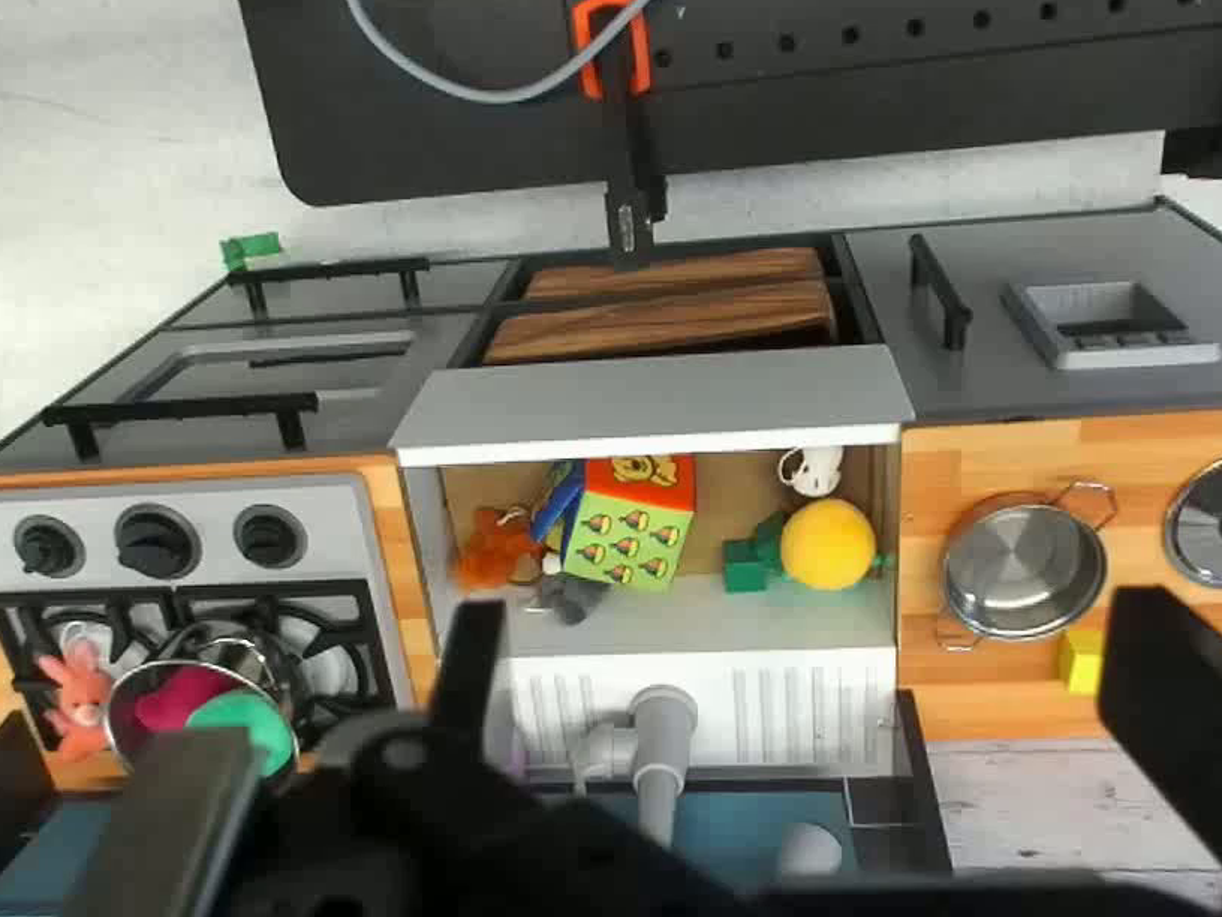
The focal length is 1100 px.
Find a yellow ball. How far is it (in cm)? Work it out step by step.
Pixel: (827, 547)
Edge pixels: (780, 543), (875, 543)
Apparent size = 875 - 780 = 95 px
True size ≈ 6.7 cm
Depth = focal length · true size / apparent size = 1100 · 6.7 / 95 = 77.6 cm
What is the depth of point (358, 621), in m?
0.792
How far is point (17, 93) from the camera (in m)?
1.255
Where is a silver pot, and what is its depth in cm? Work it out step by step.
Pixel: (1028, 565)
Edge pixels: (944, 580), (1106, 551)
Apparent size = √((1106 - 944)² + (580 - 551)²) = 165 px
True size ≈ 10.6 cm
Depth = focal length · true size / apparent size = 1100 · 10.6 / 165 = 70.7 cm
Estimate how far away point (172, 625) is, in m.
0.803
